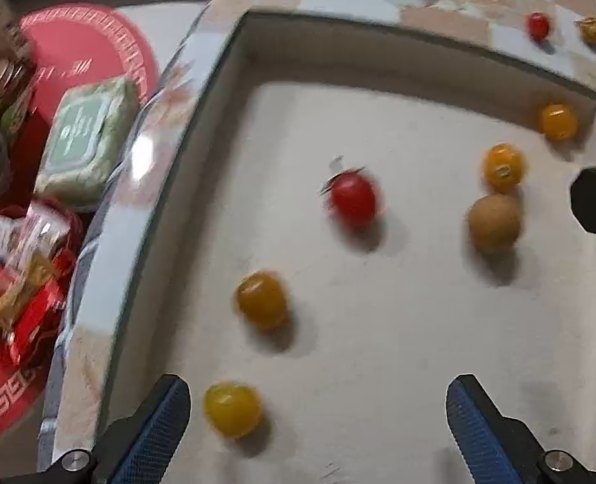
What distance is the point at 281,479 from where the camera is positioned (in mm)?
136

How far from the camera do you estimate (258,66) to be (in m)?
0.213

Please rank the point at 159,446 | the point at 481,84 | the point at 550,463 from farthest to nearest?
the point at 481,84, the point at 159,446, the point at 550,463

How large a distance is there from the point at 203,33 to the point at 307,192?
0.142 meters

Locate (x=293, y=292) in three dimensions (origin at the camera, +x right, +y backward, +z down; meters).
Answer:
(-0.002, -0.164, 0.021)

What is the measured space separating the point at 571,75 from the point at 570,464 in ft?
0.871

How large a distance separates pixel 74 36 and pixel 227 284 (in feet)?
2.027

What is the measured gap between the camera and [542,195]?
180 mm

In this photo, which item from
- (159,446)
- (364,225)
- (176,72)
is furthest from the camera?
(176,72)

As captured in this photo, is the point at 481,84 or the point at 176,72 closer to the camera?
the point at 481,84

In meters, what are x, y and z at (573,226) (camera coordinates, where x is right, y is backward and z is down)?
(0.143, -0.173, -0.011)

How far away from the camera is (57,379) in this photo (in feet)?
0.534

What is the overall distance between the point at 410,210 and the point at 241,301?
3.40 inches

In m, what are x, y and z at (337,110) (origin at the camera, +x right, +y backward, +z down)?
(0.020, -0.199, -0.068)

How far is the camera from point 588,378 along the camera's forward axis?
0.145 meters

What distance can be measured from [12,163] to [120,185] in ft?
0.972

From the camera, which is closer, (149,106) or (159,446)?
(159,446)

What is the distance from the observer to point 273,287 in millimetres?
148

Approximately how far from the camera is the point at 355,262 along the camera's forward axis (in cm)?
16.8

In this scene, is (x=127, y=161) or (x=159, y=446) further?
(x=127, y=161)

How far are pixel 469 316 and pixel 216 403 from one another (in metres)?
0.109

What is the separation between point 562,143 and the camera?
0.193m

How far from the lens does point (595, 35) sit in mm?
218
